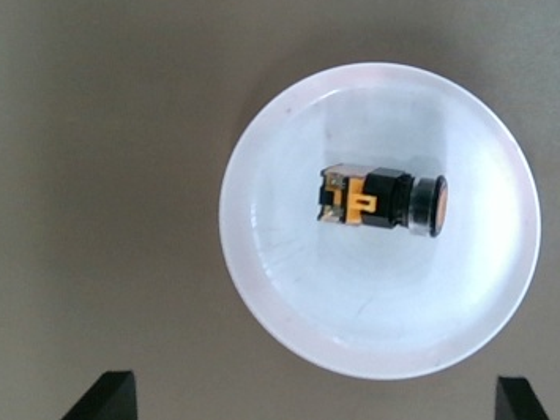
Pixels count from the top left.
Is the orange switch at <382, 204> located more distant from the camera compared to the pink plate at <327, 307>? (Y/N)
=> N
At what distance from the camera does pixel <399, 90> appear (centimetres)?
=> 33.9
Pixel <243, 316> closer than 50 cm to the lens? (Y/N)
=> Y
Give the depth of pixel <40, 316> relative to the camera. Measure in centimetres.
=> 44.8
